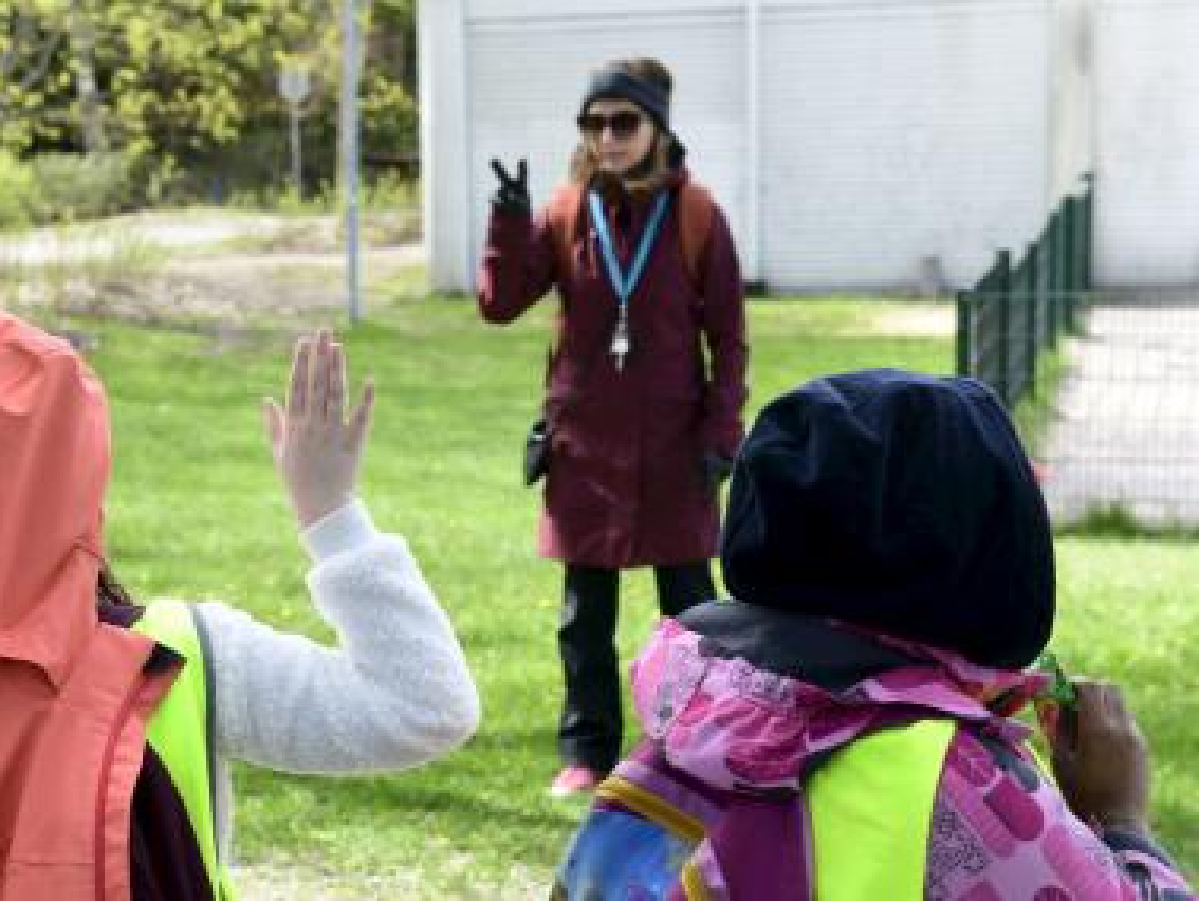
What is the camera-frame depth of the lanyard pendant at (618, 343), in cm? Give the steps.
Edge pixels: (626, 317), (615, 368)
True size across the line of sight ≈ 12.7 cm
Size in the image = √((626 − 615)² + (368 − 317)²) = 52 px
Focal length ≈ 2230 px
Distance from the camera = focal length × true size ÷ size in the image = 2230 × 12.7 ÷ 52 = 544.6 cm
